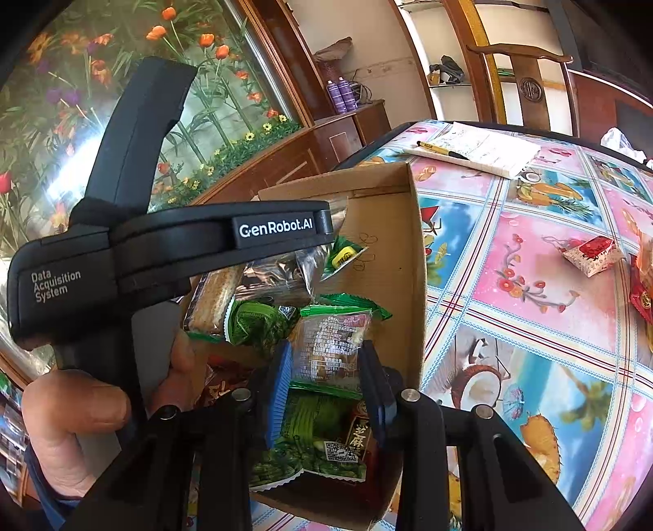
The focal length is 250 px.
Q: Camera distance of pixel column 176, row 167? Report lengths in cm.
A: 80.7
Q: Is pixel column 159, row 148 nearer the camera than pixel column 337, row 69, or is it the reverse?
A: pixel column 159, row 148
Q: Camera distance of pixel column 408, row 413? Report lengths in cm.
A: 6.8
